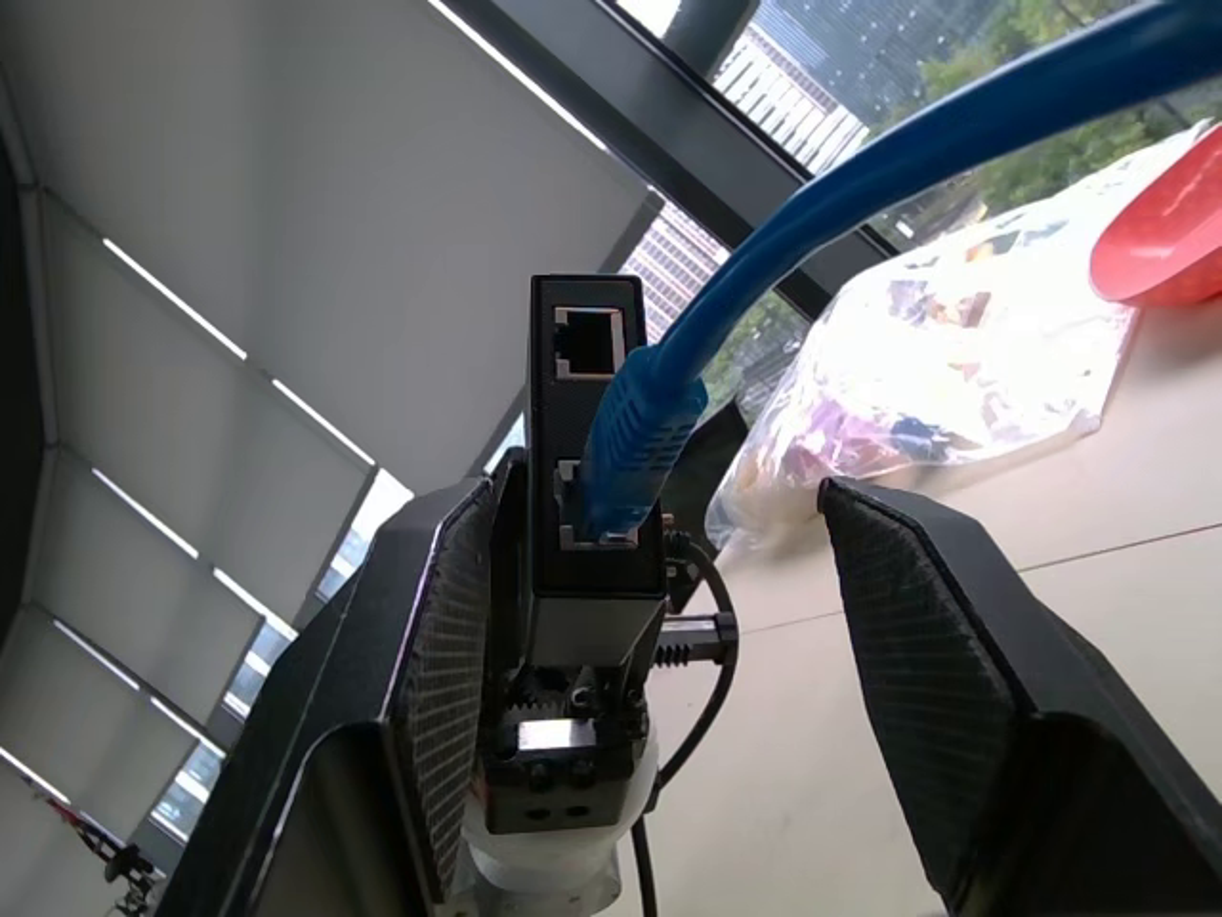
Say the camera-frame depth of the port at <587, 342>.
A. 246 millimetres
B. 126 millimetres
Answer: B
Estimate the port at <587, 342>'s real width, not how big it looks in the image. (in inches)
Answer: 0.5 inches.
